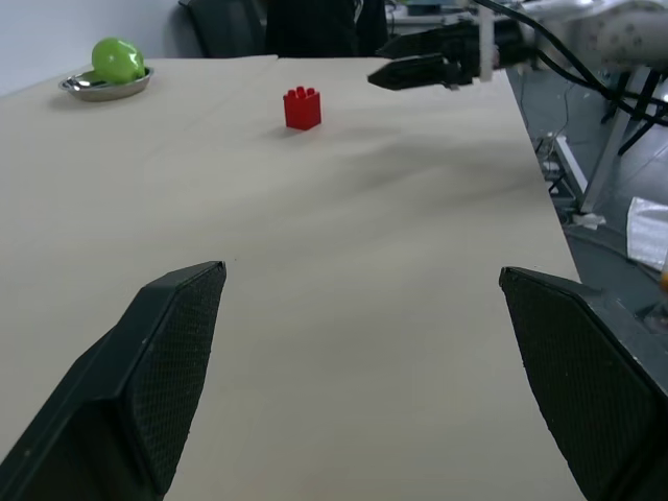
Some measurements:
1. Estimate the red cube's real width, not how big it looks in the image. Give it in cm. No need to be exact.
4 cm.
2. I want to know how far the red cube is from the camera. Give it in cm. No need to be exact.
47 cm.
